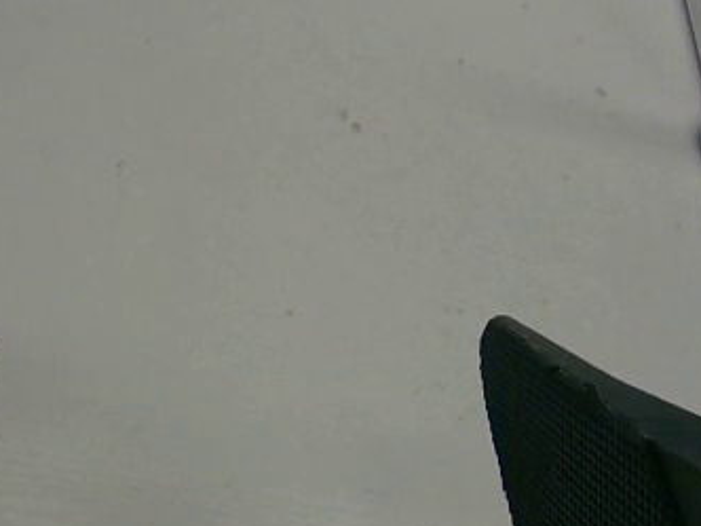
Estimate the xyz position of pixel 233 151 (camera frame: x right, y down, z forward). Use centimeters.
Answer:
(-6.7, -6.4, 46.6)

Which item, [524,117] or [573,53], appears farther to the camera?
[573,53]

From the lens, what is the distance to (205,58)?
494 mm

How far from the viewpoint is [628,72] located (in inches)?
22.95

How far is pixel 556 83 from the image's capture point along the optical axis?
560 millimetres

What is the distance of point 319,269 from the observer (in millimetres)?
444

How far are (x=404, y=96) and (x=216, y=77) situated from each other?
0.119 m

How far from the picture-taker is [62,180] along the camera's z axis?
429 millimetres

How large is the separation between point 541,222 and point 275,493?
0.752 ft

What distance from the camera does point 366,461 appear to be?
1.315 ft

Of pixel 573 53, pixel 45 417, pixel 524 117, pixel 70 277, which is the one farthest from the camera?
pixel 573 53

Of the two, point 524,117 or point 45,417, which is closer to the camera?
point 45,417

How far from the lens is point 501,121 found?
53.1 cm

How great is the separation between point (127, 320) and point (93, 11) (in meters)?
0.208

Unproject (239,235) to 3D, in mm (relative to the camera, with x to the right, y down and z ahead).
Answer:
(-60, -15, 442)

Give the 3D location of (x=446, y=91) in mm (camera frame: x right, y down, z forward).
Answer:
(60, -109, 531)

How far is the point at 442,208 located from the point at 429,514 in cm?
17.6

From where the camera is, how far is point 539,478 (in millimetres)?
122

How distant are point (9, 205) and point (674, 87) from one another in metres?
0.446

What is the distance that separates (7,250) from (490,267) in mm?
262

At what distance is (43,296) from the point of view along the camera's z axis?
395 millimetres

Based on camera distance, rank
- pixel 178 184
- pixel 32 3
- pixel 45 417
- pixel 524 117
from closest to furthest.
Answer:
pixel 45 417, pixel 178 184, pixel 32 3, pixel 524 117

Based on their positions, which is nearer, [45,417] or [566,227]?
[45,417]
